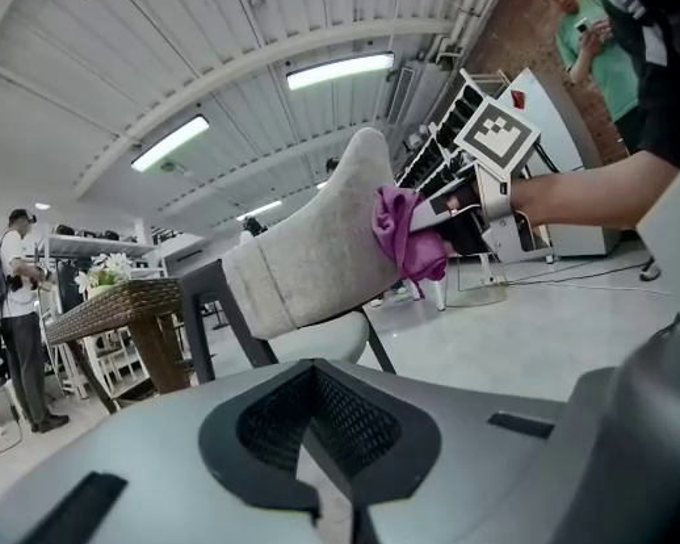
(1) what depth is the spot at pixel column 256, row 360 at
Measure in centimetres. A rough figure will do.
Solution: Approximately 23 cm
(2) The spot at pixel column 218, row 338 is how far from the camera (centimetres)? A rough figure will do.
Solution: Approximately 288 cm
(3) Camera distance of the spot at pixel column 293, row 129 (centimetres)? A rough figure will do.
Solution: Approximately 277 cm
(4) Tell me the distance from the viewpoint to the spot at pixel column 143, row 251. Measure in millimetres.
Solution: Approximately 2478 mm
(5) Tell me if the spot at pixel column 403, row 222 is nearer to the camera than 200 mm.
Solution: No
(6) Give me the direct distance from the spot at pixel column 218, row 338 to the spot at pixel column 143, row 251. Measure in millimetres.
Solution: Approximately 2065 mm
